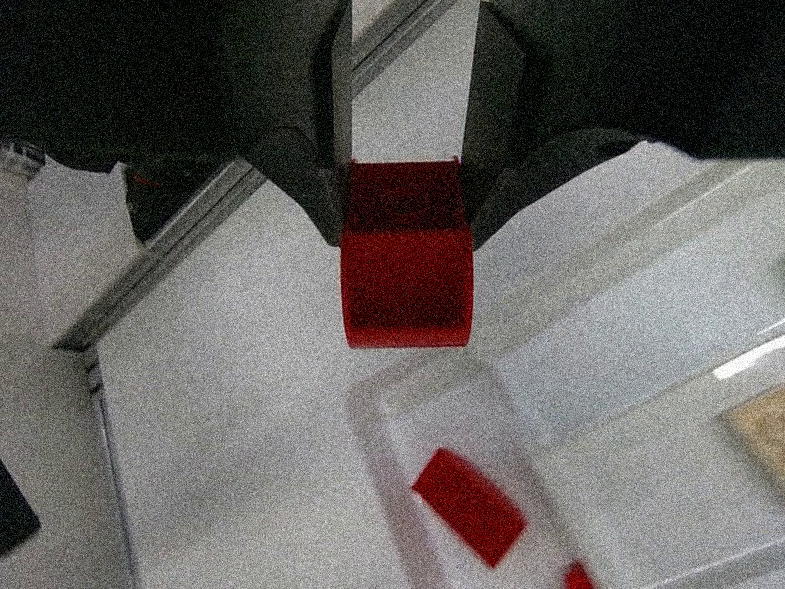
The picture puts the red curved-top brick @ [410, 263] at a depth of 125 millimetres.
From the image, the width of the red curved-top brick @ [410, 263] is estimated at 34 millimetres.
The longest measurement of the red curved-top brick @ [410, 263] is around 52 millimetres.
